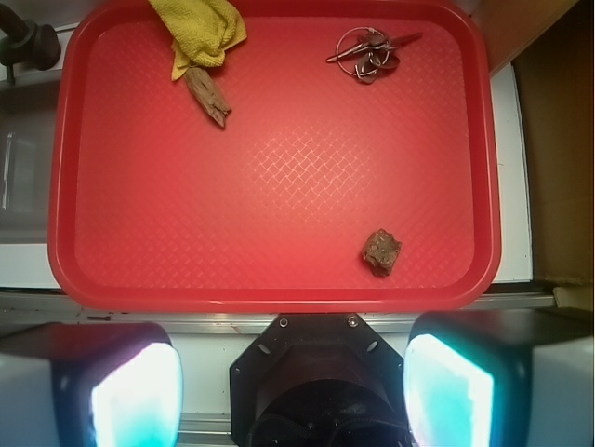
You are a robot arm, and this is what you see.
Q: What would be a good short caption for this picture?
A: A tray with a few small items
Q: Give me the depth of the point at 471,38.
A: About 278 mm.
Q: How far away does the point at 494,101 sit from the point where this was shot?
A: About 288 mm.
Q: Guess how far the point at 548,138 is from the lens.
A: About 259 mm.
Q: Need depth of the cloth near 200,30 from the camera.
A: About 265 mm.
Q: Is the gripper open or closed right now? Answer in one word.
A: Open
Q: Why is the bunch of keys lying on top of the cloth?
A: It isn't; it's lying apart from the cloth.
